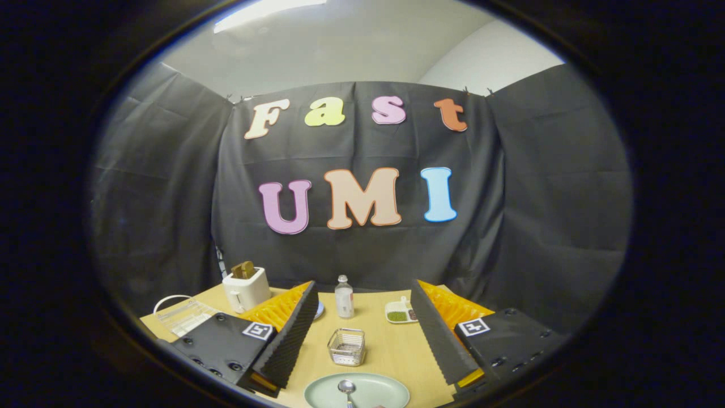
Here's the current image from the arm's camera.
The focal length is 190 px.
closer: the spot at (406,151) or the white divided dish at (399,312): white divided dish at (399,312)
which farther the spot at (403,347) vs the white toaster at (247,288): white toaster at (247,288)
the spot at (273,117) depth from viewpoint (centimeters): 92.6
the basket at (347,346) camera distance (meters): 0.358
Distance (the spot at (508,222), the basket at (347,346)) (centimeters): 98.5
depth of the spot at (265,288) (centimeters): 61.5
